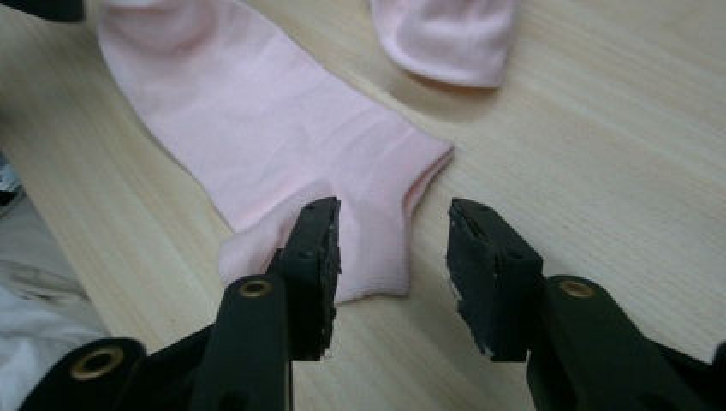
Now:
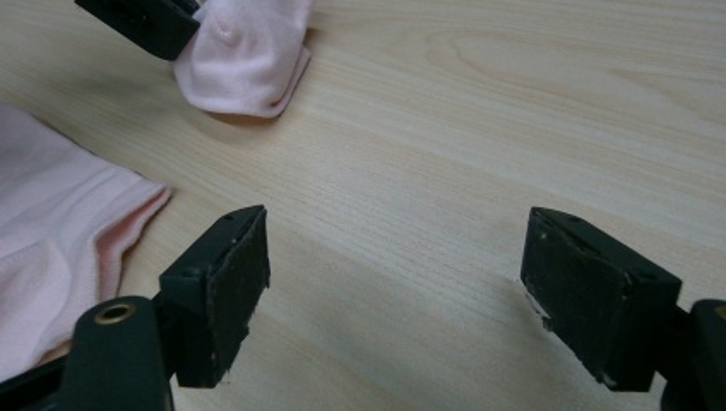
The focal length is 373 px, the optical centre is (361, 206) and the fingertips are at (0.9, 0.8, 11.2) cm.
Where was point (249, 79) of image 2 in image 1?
[487, 45]
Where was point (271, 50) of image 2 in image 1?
[509, 6]
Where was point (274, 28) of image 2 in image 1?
out of view
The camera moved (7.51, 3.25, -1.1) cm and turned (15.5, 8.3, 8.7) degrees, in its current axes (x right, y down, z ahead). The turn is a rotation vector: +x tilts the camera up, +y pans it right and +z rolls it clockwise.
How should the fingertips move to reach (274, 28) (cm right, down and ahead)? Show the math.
Same point in image 1: out of view, so can't triangulate
Estimated depth ≈ 17.3 cm
Right of the camera = (x - centre x) × depth / focal length = (274 - 361) × 17.3 / 373 = -4.0 cm
Down from the camera = (y - centre y) × depth / focal length = (28 - 206) × 17.3 / 373 = -8.3 cm
Offset = (right, down, depth) - fingertips = (-4.0, -8.3, 17.3) - (0.9, 0.8, 11.2) = (-4.9, -9.1, 6.1) cm
If I closed now, would that point be between the fingertips? no
